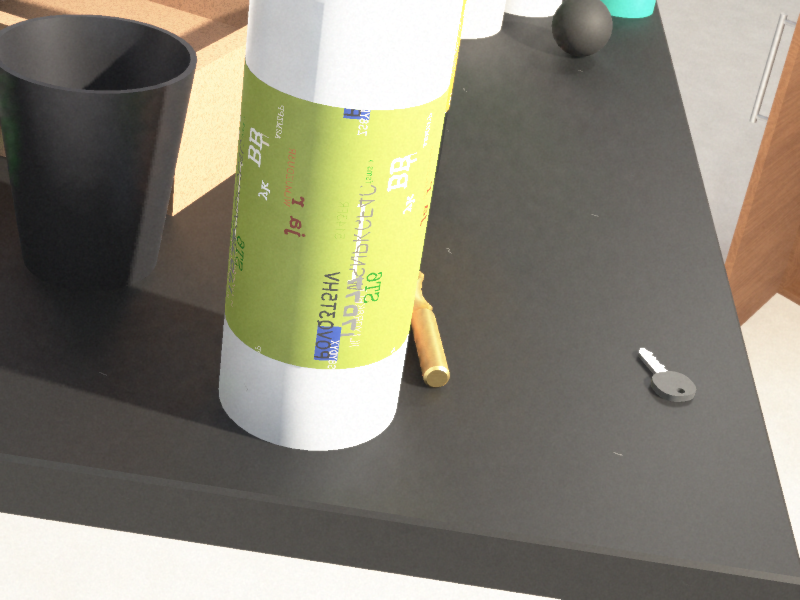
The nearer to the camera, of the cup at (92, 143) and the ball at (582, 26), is the cup.
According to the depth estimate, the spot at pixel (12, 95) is 0.577 m from the camera.
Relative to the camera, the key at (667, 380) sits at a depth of 0.625 m.
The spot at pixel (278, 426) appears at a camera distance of 0.547 m.
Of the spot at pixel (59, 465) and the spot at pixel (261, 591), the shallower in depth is the spot at pixel (59, 465).
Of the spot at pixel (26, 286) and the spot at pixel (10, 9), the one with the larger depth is the spot at pixel (10, 9).
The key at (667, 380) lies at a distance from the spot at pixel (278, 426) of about 0.188 m.
